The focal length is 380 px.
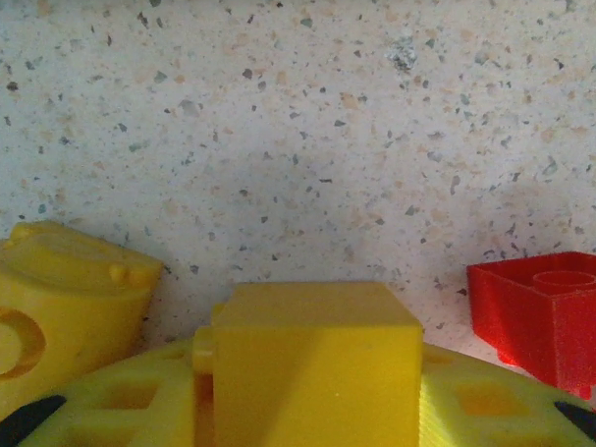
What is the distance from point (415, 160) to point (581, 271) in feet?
0.165

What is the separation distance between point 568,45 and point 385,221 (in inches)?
2.68

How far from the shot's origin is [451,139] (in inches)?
3.95

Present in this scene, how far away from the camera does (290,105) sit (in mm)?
97

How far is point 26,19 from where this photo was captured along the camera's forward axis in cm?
9.2

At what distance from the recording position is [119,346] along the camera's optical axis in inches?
3.28

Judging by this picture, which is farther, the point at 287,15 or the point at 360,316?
the point at 287,15

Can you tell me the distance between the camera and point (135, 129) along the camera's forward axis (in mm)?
95

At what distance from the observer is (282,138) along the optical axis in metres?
0.098

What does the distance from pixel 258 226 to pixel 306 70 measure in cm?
4.2

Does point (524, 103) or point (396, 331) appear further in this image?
point (524, 103)

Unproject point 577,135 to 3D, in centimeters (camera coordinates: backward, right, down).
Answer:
(-10.2, 7.6, -2.4)

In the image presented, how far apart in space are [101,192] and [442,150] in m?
0.088

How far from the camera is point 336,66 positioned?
0.318ft

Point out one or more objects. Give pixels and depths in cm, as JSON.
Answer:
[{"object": "yellow brick", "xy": [316, 365], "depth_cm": 7.0}, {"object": "red brick", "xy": [547, 302], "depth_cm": 7.4}]

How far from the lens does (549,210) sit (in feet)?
0.339

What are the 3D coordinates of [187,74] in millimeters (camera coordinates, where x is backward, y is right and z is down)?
(-95, -28, -37)
